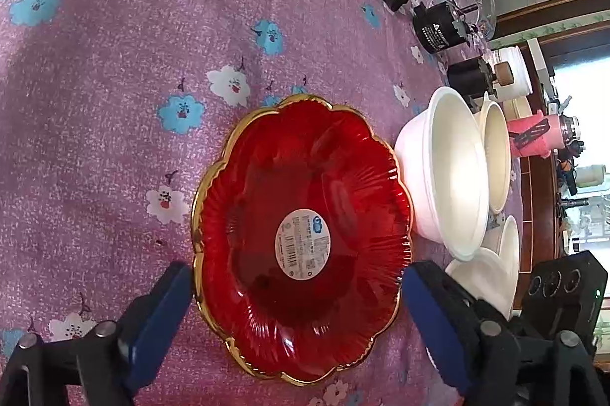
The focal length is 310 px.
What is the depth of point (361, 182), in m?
0.20
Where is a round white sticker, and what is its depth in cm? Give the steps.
Pixel: (303, 233)
Edges: (302, 208), (302, 280)
Apparent span = 280 - 208 = 72 px
Actual span: about 4.4 cm
Depth = focal length * actual span / apparent span = 310 * 4.4 / 72 = 18.9 cm
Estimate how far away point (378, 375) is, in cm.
21.9
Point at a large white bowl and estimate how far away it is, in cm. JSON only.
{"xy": [440, 154], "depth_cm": 29.4}
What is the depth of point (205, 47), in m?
0.15
